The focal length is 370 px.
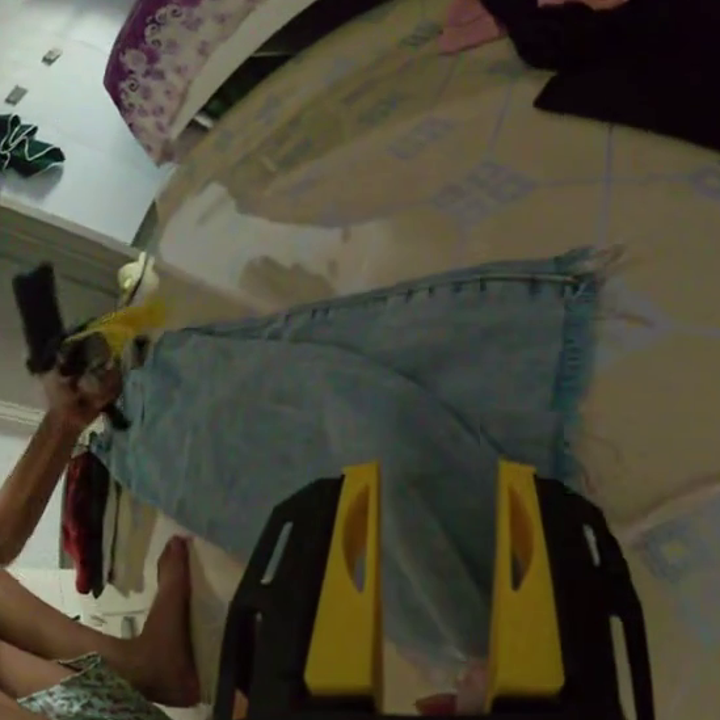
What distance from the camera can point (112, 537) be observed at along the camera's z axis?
1026 millimetres

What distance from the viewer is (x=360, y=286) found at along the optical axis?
0.461 meters

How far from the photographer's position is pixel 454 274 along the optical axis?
0.361 m

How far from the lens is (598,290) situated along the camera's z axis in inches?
10.16

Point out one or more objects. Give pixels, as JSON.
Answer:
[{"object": "blue jeans", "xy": [360, 401]}]

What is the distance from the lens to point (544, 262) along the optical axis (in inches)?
11.75
